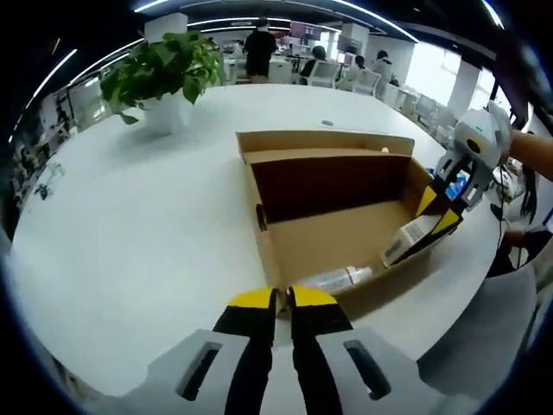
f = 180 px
Question: Check if the carton at (413,236) is closer to camera than the white table at (130,225).
[A] No
[B] Yes
Answer: [B]

Question: depth from camera for pixel (232,285)
[A] 57 centimeters
[B] 28 centimeters
[C] 19 centimeters
[D] 40 centimeters
Answer: [C]

Question: Could you estimate how far pixel (375,210) is from the camera?
[A] 20 centimeters
[B] 63 centimeters
[C] 29 centimeters
[D] 43 centimeters
Answer: [C]

Question: Is it the case that pixel (216,185) is closer to the camera than pixel (257,252)?
[A] No
[B] Yes
Answer: [A]

Question: how far away is pixel (289,72) from the camera in this shot
[A] 242 centimeters
[B] 155 centimeters
Answer: [A]

Question: dist the white table at (130,225) to the carton at (413,236)?
[A] 73 centimeters
[B] 42 centimeters
Answer: [B]

